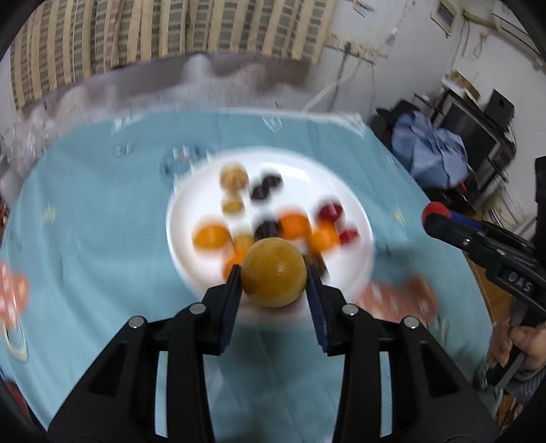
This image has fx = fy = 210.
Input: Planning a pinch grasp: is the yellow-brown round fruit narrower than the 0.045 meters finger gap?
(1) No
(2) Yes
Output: 2
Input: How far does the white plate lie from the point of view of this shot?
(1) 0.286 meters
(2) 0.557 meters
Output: 1
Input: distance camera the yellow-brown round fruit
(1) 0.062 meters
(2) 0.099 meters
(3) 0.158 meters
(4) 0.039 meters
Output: 2
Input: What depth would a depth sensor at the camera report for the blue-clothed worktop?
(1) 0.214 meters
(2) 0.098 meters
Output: 1
